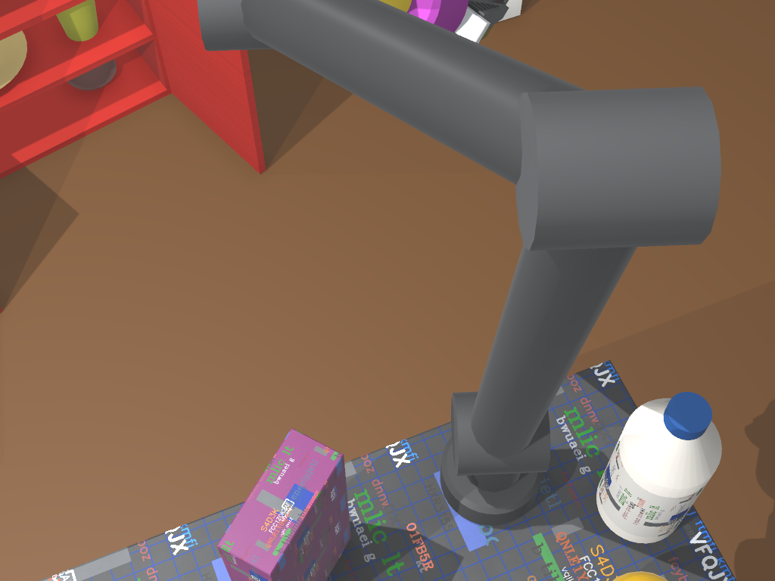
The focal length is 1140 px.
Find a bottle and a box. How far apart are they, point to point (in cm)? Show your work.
Bottle: pixel (659, 467), depth: about 78.8 cm
Box: pixel (291, 517), depth: about 72.7 cm
Gap in the image plane: about 25.1 cm
Depth gap = 78.8 - 72.7 = 6.1 cm
Straight-line distance = sqrt(gap in the image plane^2 + depth gap^2) = sqrt(25.1^2 + 6.1^2) = 25.8 cm
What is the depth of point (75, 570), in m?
0.887
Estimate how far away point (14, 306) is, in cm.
196.1
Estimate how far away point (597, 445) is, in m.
0.939
